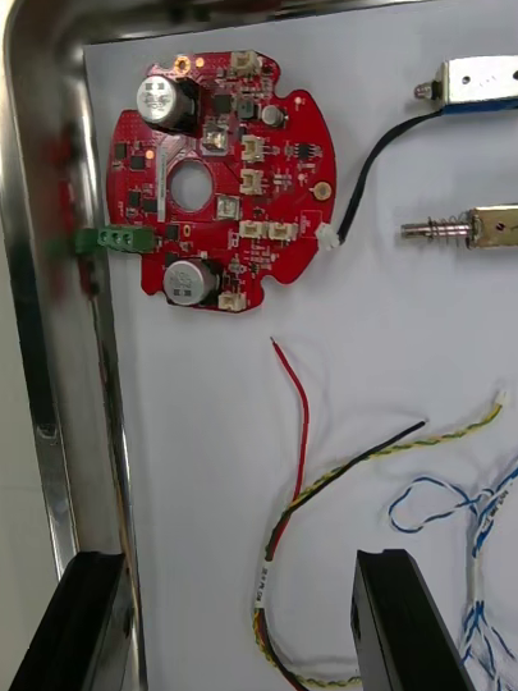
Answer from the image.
Between the spot at <218, 493> and the round red circuit board at pixel <216, 181>, which is further from where the shot was taken?
The spot at <218, 493>
If I'm looking through this camera, how far away is the spot at <275, 154>?
17.0 cm
How far from the camera would you say the spot at <60, 337> is?
18.8 cm
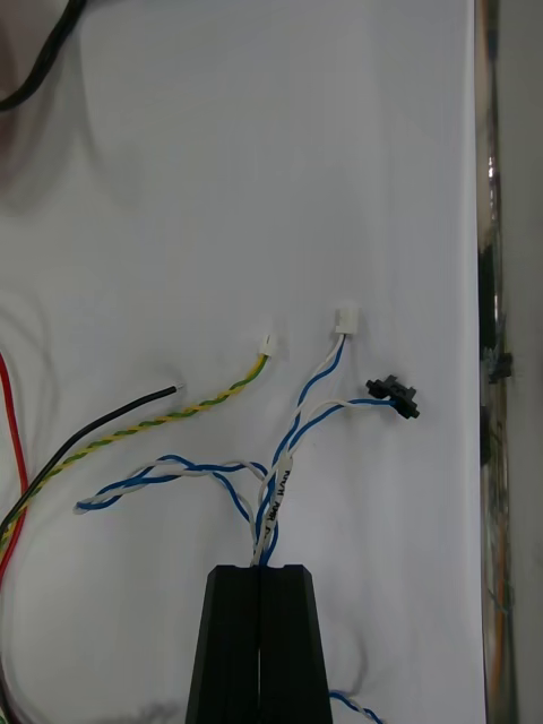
If I'm looking through this camera, how far away is the spot at <359, 31>?
11.5 cm
How far from the camera would you say the spot at <231, 598> is?
9.2 cm
